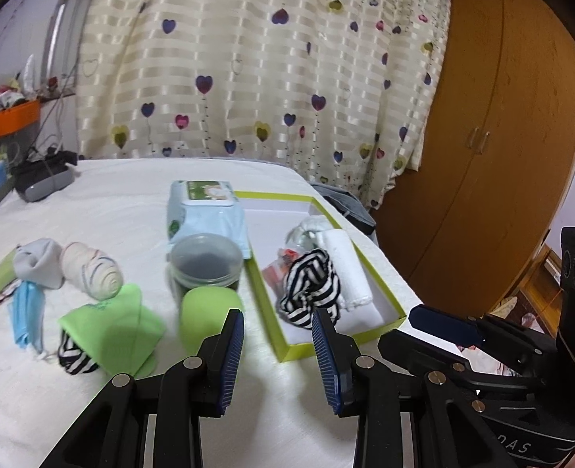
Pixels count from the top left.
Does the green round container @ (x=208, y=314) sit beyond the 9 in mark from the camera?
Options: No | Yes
No
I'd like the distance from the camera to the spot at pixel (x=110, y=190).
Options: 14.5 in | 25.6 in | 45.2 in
14.5 in
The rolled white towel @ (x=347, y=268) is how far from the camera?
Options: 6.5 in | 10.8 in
10.8 in
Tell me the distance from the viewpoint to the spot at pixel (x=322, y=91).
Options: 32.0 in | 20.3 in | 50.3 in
32.0 in
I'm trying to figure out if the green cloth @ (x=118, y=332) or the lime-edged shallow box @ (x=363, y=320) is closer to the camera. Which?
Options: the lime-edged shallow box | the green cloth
the green cloth
